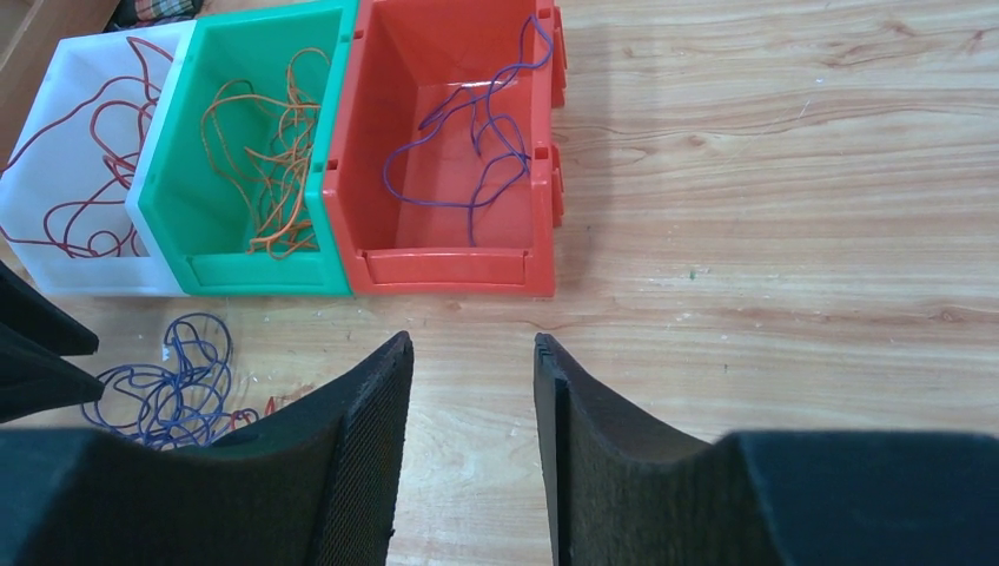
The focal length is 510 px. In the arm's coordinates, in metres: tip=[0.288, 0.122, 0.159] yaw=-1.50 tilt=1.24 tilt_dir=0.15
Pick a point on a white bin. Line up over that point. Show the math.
White bin: pixel (57, 176)
Spot straight below the gripper: (544, 408)
Gap right in the picture ≈ -0.327 m
Gap up in the picture ≈ 0.157 m
Picture right, in the arm's axes = (cos(yaw), sin(yaw)) = (cos(-1.50), sin(-1.50)) = (0.071, -0.997)
Picture up, in the arm's axes = (-sin(yaw), cos(yaw)) = (0.997, 0.071)
Move = gap right · picture right + gap up · picture up = -0.327 · (0.071, -0.997) + 0.157 · (0.997, 0.071) = (0.133, 0.337) m
Goal = tip + move = (0.288, 0.122) + (0.133, 0.337) = (0.421, 0.459) m
Distance to move = √(0.133² + 0.337²) = 0.362 m
Lined up before the move (within 0.02 m)? 0.362 ≥ 0.02, so no
